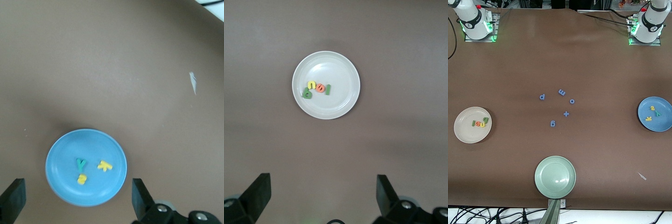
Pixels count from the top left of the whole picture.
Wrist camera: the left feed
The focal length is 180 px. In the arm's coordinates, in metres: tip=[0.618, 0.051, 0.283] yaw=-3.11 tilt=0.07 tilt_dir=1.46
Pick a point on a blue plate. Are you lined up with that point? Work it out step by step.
Blue plate: pixel (62, 182)
Where the gripper would land: (87, 121)
Error right in the picture ≈ -0.066 m
Error up in the picture ≈ -0.155 m
Picture right, in the arm's axes = (cos(yaw), sin(yaw)) = (cos(-3.11), sin(-3.11)) = (-1.000, -0.032)
Picture up, in the arm's axes = (-sin(yaw), cos(yaw)) = (0.032, -1.000)
Move = error right × picture right + error up × picture up = -0.066 × (-1.000, -0.032) + (-0.155) × (0.032, -1.000) = (0.061, 0.157) m
New position = tip + move = (0.618, 0.051) + (0.061, 0.157) = (0.679, 0.208) m
Distance to move = √(0.061² + 0.157²) = 0.168 m
Lined up (within 0.02 m)? 0.168 ≥ 0.02, so no
